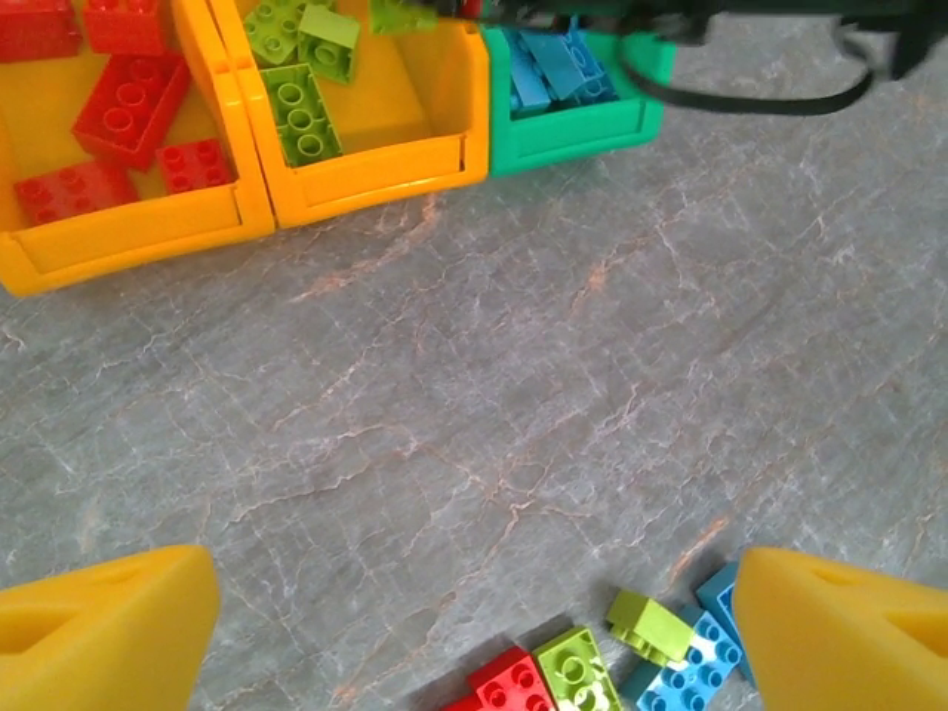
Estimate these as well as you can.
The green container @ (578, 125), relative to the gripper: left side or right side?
right
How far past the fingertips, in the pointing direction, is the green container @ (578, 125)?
Something like 296 mm.
